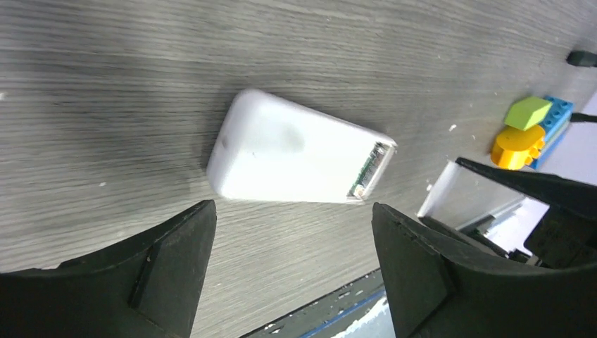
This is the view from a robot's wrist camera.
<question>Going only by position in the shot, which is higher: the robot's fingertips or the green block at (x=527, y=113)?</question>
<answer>the green block at (x=527, y=113)</answer>
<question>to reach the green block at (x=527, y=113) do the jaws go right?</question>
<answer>yes</answer>
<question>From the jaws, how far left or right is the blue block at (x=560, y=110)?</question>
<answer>right: 35.3 centimetres</answer>
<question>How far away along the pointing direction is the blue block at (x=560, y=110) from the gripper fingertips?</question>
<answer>approx. 23.4 centimetres</answer>
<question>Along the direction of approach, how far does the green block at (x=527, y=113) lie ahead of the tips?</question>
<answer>approx. 18.8 centimetres</answer>
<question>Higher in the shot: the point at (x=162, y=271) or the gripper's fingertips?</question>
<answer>the gripper's fingertips</answer>
